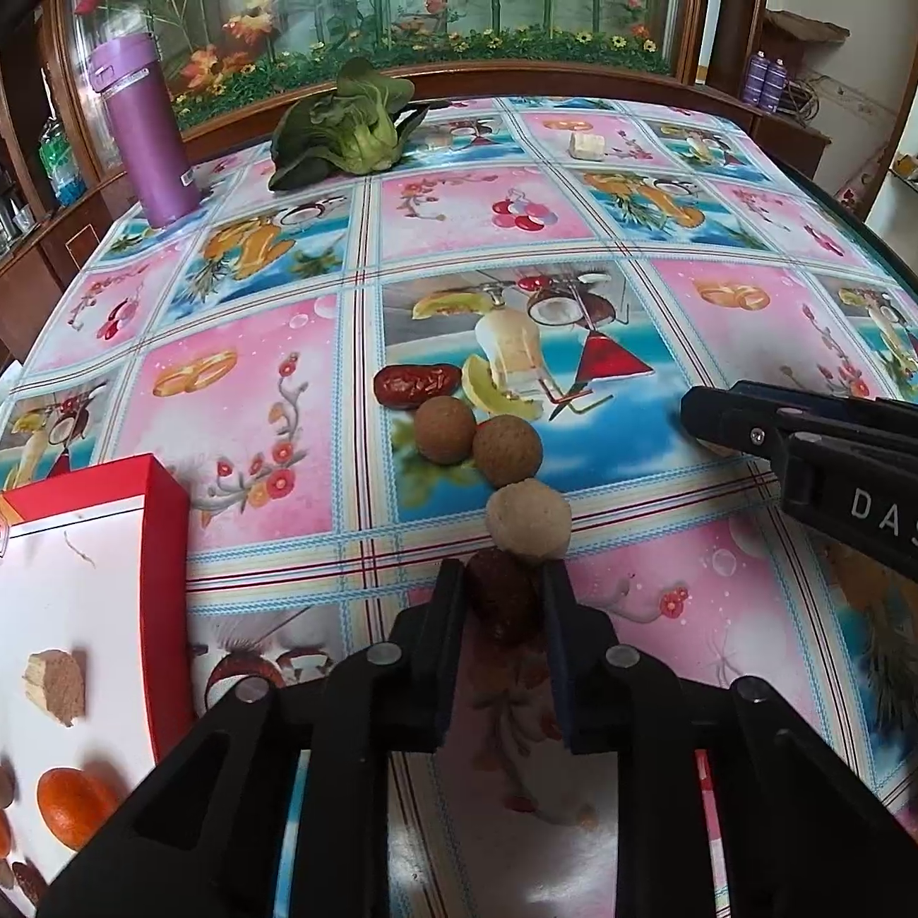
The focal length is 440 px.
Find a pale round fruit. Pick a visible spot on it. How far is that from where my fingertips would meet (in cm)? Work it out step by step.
Where the fingertips would meet: at (499, 579), depth ≈ 13.1 cm
Pale round fruit: at (527, 521), depth ≈ 12.4 cm
Forward = object depth - fingertip depth = 12.4 - 13.1 = -0.7 cm
Right of the fingertips ≈ 0.8 cm
Down from the fingertips ≈ -1.9 cm
Total distance = √(forward² + right² + down²) = √((-0.7)² + 0.8² + (-1.9)²) = 2.2 cm
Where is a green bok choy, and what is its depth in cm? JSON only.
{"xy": [349, 135], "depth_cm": 24.4}
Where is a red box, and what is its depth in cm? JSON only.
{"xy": [167, 558], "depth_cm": 11.3}
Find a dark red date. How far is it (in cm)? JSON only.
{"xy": [505, 601], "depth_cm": 11.3}
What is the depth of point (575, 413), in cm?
16.2
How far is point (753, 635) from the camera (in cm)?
11.8
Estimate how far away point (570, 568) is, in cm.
13.1
